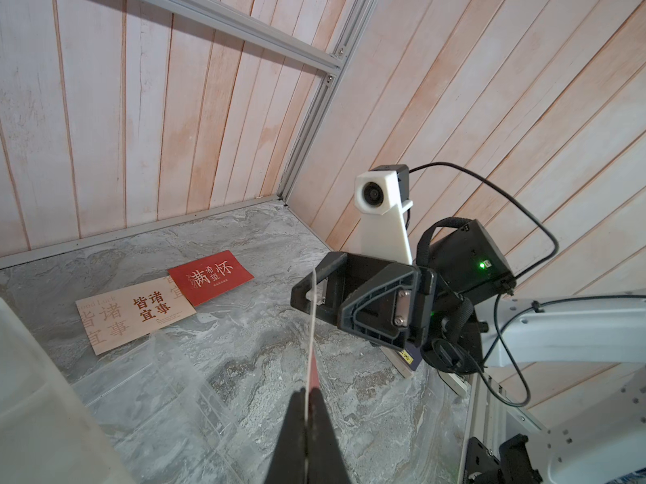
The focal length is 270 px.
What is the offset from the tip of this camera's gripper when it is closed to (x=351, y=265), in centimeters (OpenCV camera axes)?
(3.1, -3.2, 15.5)

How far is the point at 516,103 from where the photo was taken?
0.566 meters

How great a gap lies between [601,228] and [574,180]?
0.101 metres

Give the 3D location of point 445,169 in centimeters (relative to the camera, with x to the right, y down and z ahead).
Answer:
(28.3, -15.8, 65.4)

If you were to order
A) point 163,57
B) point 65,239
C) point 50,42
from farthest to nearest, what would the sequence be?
point 65,239
point 163,57
point 50,42

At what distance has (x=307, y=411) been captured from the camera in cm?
8.0

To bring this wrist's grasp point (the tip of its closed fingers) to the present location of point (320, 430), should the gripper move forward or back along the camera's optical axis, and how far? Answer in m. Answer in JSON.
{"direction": "back", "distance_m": 0.021}

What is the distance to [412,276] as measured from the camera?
210mm

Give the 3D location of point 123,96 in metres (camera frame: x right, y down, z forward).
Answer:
(-0.301, -0.206, 0.395)

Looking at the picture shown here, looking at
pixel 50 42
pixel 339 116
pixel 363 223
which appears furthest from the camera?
pixel 339 116

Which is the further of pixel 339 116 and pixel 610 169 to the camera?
pixel 339 116

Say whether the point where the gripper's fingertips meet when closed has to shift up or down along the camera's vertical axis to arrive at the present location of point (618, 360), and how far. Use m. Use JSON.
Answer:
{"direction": "down", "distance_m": 0.055}

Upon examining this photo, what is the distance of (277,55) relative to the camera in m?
0.567

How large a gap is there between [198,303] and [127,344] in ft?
0.379

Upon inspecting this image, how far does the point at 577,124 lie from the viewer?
1.757 feet

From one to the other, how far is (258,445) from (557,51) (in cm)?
78.8

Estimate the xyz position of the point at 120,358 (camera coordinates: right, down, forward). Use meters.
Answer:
(-0.278, 0.150, 0.352)

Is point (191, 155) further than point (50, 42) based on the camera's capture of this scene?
Yes

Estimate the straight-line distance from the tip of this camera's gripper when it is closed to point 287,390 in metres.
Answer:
0.387

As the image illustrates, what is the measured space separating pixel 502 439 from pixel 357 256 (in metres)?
0.618

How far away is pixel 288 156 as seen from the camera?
803mm

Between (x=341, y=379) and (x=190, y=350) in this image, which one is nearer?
(x=190, y=350)

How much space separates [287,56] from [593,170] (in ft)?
2.015

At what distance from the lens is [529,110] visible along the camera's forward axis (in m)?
0.561

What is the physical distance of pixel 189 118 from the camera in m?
0.498

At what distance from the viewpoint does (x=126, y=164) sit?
1.489 ft

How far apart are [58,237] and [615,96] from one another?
3.208ft
